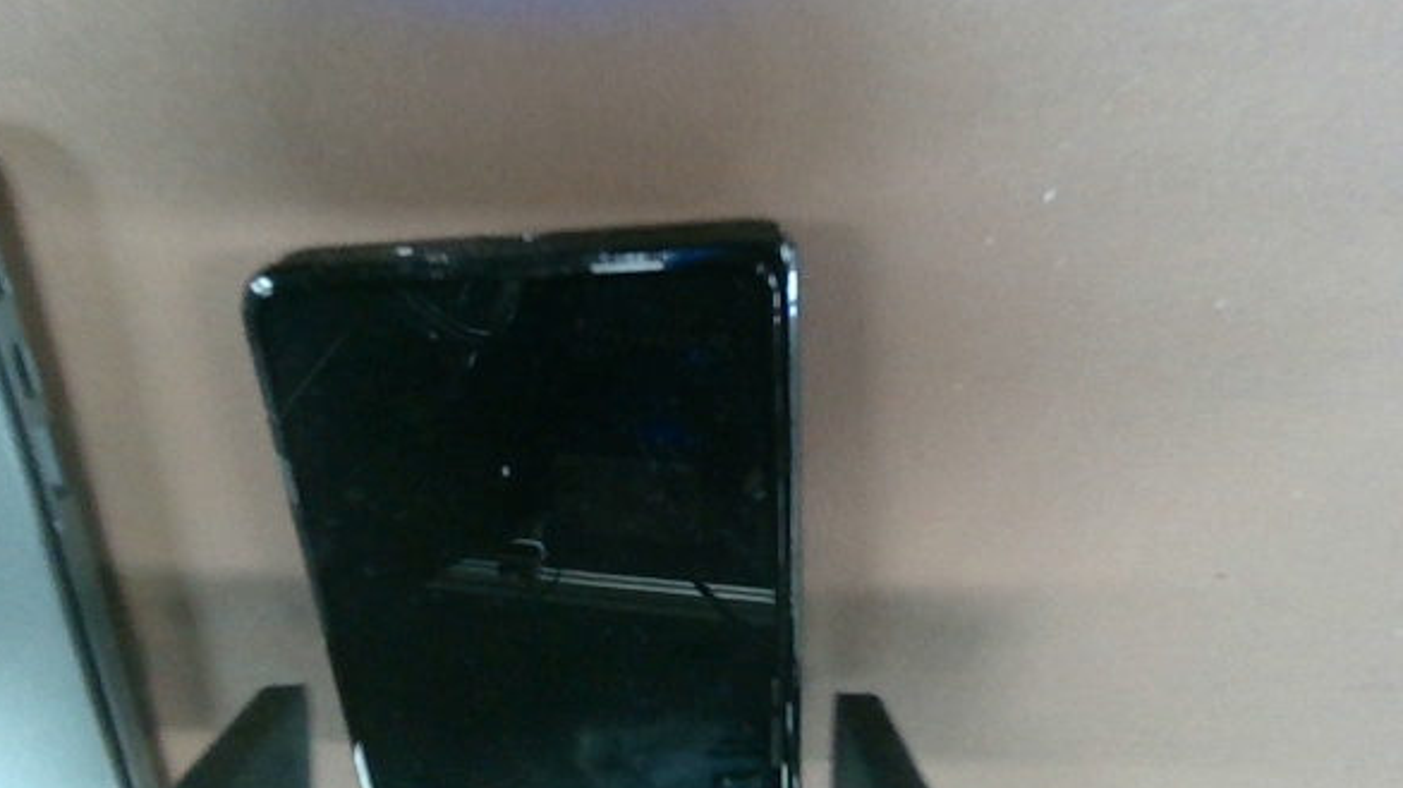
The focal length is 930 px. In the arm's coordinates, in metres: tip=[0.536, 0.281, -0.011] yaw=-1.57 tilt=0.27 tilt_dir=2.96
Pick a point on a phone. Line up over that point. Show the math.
Phone: pixel (544, 496)
Spot straight below the gripper: (581, 717)
Error right in the image ≈ -0.001 m
Error up in the image ≈ 0.056 m
Image right, in the arm's axes = (cos(yaw), sin(yaw)) = (cos(-1.57), sin(-1.57)) = (0.001, -1.000)
Image up, in the arm's axes = (-sin(yaw), cos(yaw)) = (1.000, 0.001)
Move = error right * image right + error up * image up = -0.001 * (0.001, -1.000) + 0.056 * (1.000, 0.001) = (0.056, 0.001) m
New position = tip + move = (0.536, 0.281) + (0.056, 0.001) = (0.592, 0.282) m
Distance to move = sqrt(0.056^2 + 0.001^2) = 0.056 m
Lined up before the move (within 0.02 m)? 0.056 >= 0.02, so no
